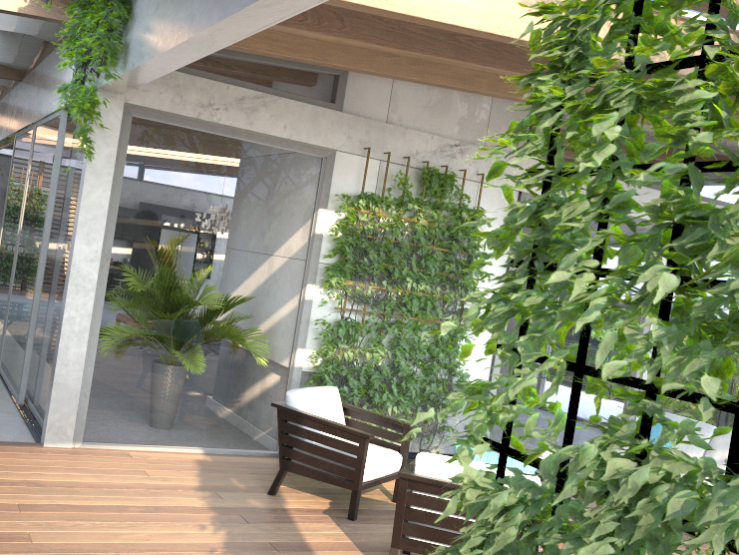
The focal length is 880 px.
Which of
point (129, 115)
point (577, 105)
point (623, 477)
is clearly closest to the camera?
point (623, 477)

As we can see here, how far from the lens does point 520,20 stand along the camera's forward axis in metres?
5.56

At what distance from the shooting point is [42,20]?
27.1 ft

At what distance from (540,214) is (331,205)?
5.70 m

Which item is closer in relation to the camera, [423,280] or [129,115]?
[129,115]

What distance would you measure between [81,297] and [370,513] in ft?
8.77

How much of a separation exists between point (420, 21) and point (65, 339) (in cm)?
350

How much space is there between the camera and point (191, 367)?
23.3 feet

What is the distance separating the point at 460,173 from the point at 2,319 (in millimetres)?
5444

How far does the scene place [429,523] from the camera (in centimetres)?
479

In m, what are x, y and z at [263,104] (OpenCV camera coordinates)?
(-0.86, -1.40, 7.16)

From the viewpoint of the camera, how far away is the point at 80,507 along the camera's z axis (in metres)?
5.28

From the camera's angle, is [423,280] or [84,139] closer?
[84,139]

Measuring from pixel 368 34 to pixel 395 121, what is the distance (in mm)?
1797

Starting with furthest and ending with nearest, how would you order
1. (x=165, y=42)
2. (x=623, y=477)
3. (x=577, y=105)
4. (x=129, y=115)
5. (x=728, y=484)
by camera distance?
(x=129, y=115)
(x=165, y=42)
(x=577, y=105)
(x=623, y=477)
(x=728, y=484)

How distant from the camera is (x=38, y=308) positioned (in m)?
8.23

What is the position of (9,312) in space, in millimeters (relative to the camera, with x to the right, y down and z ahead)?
(-3870, 381, 9382)

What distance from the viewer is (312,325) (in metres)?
7.57

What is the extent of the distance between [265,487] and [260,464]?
683 mm

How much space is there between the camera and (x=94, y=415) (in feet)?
22.2

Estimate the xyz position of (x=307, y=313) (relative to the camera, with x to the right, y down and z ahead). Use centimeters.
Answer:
(-53, 31, 751)

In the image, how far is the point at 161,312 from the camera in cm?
695

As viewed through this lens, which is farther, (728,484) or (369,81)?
(369,81)
